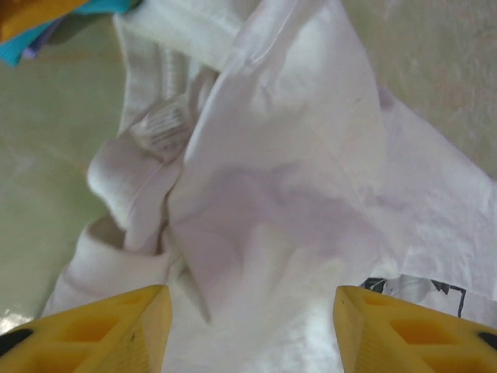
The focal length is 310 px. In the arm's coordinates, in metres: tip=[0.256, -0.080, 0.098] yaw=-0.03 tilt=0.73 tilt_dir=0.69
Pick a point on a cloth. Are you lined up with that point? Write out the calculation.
Cloth: at (12, 48)
Spot straight below the gripper: (174, 237)
Error right in the image ≈ -0.063 m
Error up in the image ≈ 0.077 m
Image right, in the arm's axes = (cos(yaw), sin(yaw)) = (cos(-0.03), sin(-0.03)) = (1.000, -0.030)
Image up, in the arm's axes = (-sin(yaw), cos(yaw)) = (0.030, 1.000)
Move = error right × image right + error up × image up = -0.063 × (1.000, -0.030) + 0.077 × (0.030, 1.000) = (-0.061, 0.079) m
Target = tip + move = (0.256, -0.080) + (-0.061, 0.079) = (0.195, -0.001) m
Length of the move = √((-0.061)² + 0.079²) = 0.100 m
Lined up (within 0.02 m)? 0.100 ≥ 0.02, so no
